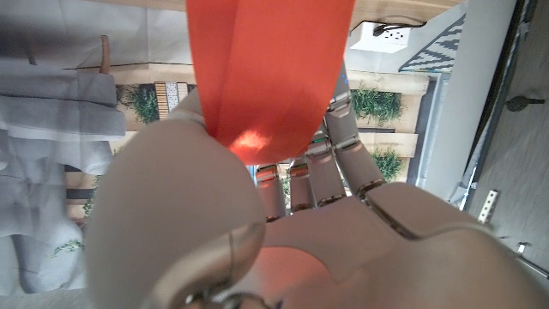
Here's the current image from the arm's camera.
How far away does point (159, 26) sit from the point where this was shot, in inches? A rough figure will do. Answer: Close to 22 inches.
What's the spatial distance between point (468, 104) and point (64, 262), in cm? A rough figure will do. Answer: That's roughly 262 centimeters.
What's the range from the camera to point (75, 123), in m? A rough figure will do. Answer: 0.59 meters, roughly.
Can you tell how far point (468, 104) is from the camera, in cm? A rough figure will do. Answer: Close to 156 centimeters.
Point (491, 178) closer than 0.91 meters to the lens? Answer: Nope
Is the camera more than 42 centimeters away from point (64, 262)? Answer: Yep
